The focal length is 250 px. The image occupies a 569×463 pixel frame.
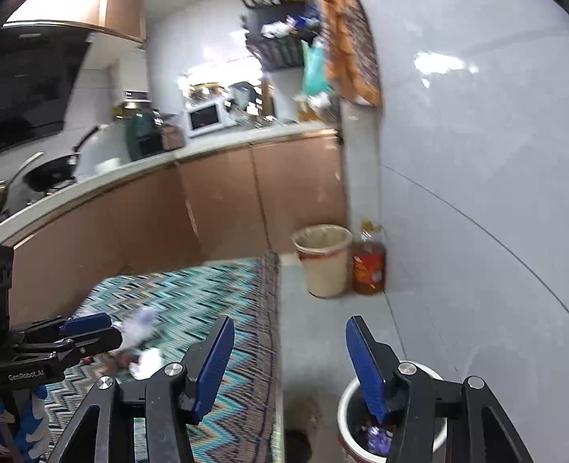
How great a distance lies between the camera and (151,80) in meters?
1.57

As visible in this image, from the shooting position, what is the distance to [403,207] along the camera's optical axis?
75.5 cm

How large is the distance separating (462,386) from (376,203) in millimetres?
1104

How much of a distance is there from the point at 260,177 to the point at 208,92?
1.01 metres

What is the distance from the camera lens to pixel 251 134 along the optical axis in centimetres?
120.1

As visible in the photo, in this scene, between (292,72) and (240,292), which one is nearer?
(240,292)

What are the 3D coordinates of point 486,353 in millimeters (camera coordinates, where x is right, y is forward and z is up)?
(344, 273, -194)

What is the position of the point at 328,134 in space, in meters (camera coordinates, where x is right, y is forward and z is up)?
(0.216, 1.153, 0.487)

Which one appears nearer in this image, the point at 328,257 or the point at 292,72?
the point at 328,257

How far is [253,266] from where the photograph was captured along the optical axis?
0.57m

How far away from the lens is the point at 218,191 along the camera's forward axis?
1340 millimetres

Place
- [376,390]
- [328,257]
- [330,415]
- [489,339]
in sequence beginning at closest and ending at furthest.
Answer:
[376,390]
[489,339]
[330,415]
[328,257]

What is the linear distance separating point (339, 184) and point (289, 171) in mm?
267

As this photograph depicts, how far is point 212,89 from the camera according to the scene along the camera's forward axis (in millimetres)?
1651

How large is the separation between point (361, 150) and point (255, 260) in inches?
28.14

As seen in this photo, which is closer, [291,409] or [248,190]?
[291,409]

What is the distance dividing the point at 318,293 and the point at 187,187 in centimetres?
93.5

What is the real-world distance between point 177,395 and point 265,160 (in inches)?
49.70

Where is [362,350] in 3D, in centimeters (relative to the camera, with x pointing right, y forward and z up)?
(3.1, 8.6, -4.7)

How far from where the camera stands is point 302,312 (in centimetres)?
108.5

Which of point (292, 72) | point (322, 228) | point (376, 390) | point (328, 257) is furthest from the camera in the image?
point (292, 72)

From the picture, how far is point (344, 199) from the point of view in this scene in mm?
1282

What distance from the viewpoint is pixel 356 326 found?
10.3 cm
